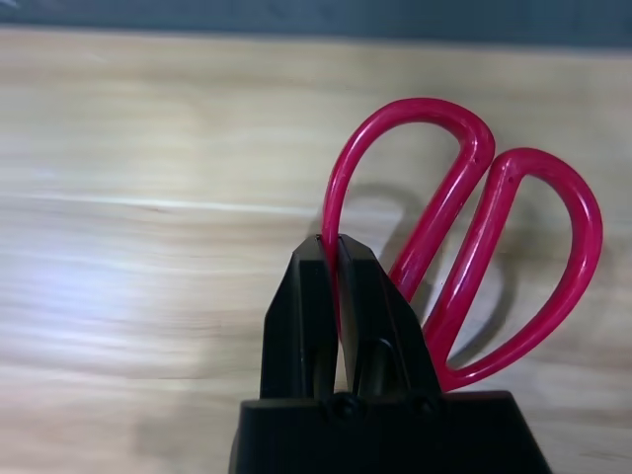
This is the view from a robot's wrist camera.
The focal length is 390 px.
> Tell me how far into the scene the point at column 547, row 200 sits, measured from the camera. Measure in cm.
About 17.8cm
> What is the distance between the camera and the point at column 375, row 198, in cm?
About 18.2cm
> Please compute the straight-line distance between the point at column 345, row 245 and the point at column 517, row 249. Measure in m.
About 0.097m
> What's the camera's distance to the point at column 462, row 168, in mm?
About 127mm
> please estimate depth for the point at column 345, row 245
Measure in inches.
About 4.9in
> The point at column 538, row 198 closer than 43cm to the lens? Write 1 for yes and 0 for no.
1
